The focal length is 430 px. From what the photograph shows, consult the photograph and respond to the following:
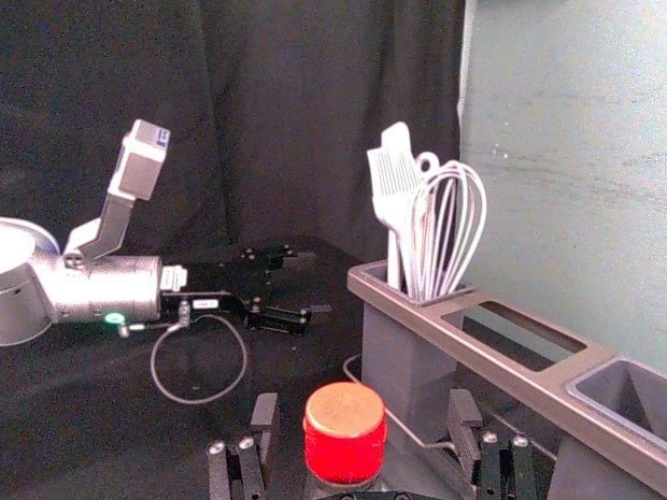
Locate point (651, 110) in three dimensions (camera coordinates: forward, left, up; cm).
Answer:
(60.3, -45.8, 20.2)

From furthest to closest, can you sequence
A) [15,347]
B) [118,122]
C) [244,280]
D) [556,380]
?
[118,122]
[15,347]
[244,280]
[556,380]

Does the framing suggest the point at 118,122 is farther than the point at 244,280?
Yes

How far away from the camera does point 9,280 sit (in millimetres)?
315

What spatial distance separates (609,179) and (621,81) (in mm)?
146

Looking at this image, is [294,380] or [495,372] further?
[294,380]

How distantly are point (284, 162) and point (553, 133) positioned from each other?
19.20 inches

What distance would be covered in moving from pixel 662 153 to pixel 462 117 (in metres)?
0.376

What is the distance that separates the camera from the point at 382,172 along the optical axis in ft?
0.885

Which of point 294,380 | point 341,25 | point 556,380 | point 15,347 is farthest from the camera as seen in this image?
point 341,25

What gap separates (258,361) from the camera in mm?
460

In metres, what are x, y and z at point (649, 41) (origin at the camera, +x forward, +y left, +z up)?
(0.590, -0.445, 0.294)

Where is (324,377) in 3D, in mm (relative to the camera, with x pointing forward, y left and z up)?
(432, 9, -131)

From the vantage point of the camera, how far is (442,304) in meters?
0.255

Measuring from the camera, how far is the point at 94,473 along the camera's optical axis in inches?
13.15

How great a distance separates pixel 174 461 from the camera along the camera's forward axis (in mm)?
339

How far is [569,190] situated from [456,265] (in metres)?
0.567

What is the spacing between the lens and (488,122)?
32.83 inches

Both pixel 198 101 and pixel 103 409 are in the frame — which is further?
pixel 198 101

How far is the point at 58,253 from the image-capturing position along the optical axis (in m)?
0.364

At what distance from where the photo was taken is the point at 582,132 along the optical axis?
688 millimetres

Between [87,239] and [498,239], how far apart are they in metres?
0.755

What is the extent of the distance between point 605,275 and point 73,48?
91.2 centimetres
